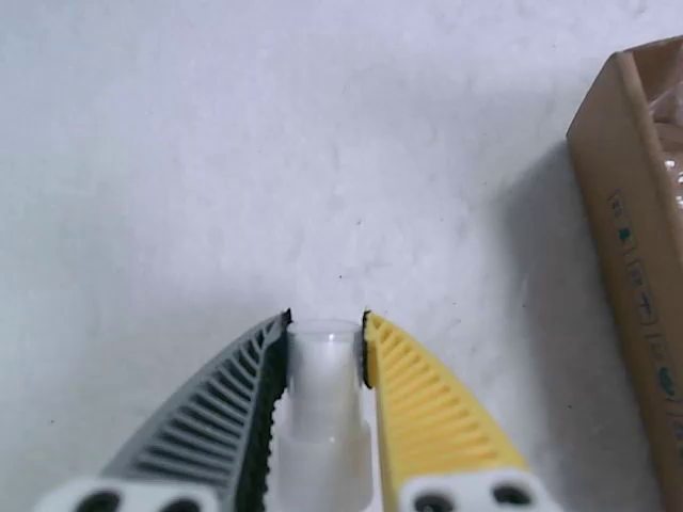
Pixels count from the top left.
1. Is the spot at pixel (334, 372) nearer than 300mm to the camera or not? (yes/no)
yes
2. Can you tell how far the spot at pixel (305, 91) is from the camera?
around 217mm
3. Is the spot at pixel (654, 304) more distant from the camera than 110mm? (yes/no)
yes
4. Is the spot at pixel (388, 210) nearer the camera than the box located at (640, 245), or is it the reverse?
the box located at (640, 245)
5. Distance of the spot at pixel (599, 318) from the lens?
around 167mm
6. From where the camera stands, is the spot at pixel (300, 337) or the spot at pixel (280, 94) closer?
the spot at pixel (300, 337)
